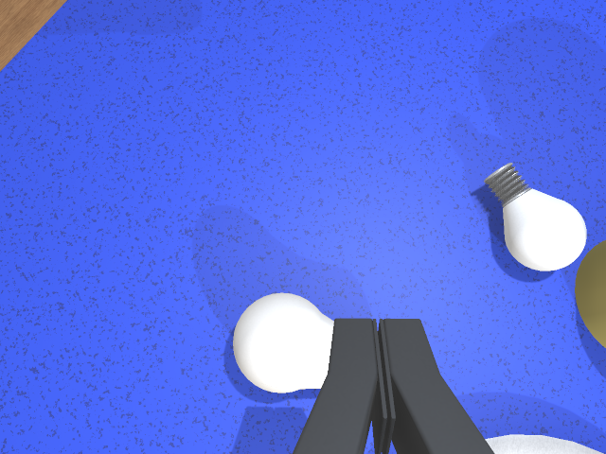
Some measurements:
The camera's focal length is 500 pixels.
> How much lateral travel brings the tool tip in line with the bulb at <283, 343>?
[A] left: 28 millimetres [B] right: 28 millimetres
[A] left: 28 millimetres
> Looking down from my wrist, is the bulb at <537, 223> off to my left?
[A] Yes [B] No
[B] No
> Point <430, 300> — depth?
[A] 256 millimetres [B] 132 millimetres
[A] 256 millimetres
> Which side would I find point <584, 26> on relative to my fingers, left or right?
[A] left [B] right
[B] right
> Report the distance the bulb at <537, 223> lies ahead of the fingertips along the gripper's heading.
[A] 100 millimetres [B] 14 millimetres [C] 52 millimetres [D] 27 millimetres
[A] 100 millimetres
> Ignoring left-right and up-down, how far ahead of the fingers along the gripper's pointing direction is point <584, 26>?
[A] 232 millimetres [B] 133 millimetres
[A] 232 millimetres
